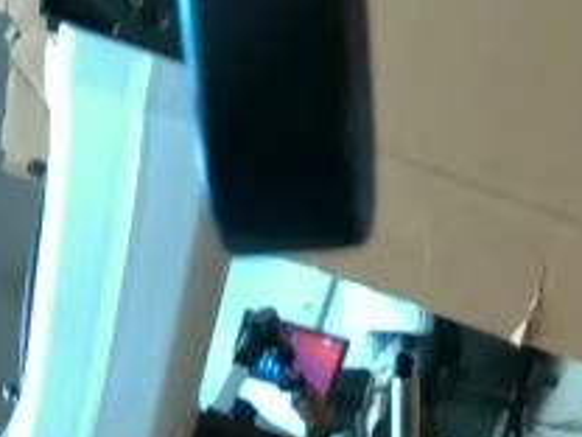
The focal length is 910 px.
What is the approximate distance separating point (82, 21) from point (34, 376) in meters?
0.121

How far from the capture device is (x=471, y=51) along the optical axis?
0.854 metres

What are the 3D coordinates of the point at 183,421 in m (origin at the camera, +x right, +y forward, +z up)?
(-0.035, 0.312, -0.069)

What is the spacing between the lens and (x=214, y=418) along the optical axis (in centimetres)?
39.3

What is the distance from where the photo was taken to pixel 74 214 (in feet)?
0.886

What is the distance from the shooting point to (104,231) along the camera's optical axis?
0.271 m

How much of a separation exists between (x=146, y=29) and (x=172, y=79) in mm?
14

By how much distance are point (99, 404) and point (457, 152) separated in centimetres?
64.2

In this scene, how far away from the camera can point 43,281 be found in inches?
11.27

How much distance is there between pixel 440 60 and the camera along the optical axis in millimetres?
862

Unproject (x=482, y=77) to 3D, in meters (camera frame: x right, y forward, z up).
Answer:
(0.183, 0.858, 0.134)

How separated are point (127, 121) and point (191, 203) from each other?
28mm

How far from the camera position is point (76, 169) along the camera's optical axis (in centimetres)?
26.3

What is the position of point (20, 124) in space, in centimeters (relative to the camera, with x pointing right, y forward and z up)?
(-26.4, 96.8, 9.1)

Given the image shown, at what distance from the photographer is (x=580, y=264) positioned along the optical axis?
0.897 m

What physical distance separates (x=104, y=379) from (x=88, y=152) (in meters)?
0.078

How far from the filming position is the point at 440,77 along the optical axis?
2.844ft
